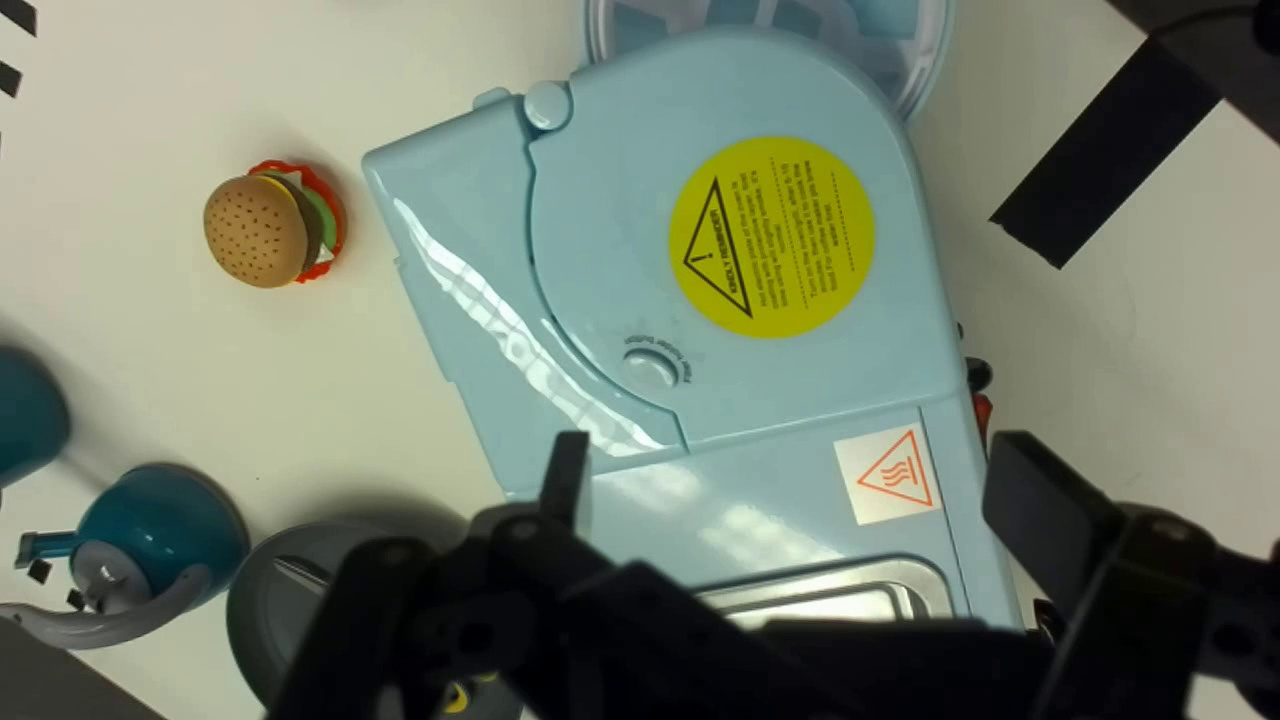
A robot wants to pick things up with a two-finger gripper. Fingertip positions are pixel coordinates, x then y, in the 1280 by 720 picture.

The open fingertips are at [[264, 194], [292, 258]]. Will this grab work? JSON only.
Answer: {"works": false, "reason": "too_narrow"}

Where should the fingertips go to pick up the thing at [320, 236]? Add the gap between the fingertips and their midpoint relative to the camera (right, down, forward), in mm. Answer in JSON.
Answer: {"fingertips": [[245, 158], [309, 292]], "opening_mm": 90, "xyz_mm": [-231, -88, 471]}

